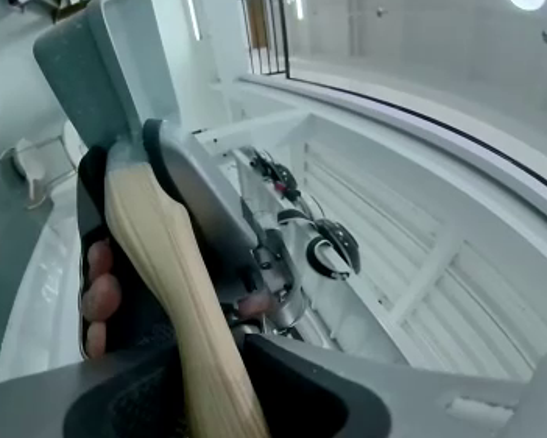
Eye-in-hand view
Which is further off, the spot at (248, 10) or the spot at (398, 134)?
A: the spot at (248, 10)
B: the spot at (398, 134)
A: the spot at (248, 10)
The spot at (256, 8) is less than 7 m from camera, true?
A: Yes
B: No
A: Yes
How far back from the lens is the spot at (17, 148)?
A: 0.59 m
B: 0.99 m
B: 0.99 m
Can you see whether the spot at (370, 164) or the spot at (179, 14) is farther from the camera?
A: the spot at (179, 14)
B: the spot at (370, 164)
A: the spot at (179, 14)
